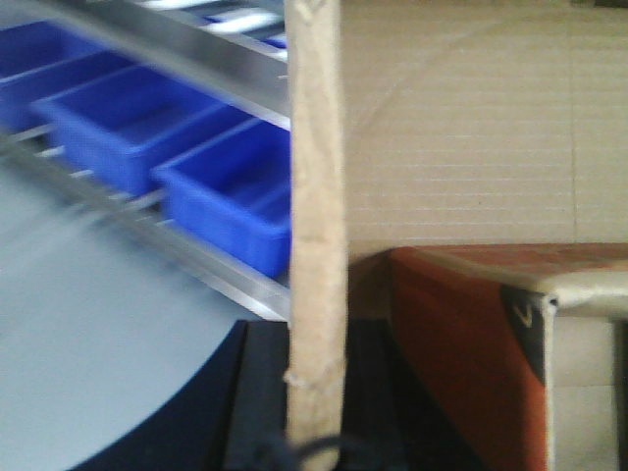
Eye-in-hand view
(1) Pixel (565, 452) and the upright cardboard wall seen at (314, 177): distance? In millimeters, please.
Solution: 208 mm
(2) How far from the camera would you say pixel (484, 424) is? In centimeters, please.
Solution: 11.9 cm
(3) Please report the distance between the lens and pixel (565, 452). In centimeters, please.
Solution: 21.5 cm
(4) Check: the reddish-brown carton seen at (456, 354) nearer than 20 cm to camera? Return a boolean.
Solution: True
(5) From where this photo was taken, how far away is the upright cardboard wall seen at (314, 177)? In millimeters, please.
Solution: 82 mm
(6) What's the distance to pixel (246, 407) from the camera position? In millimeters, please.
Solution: 81 mm
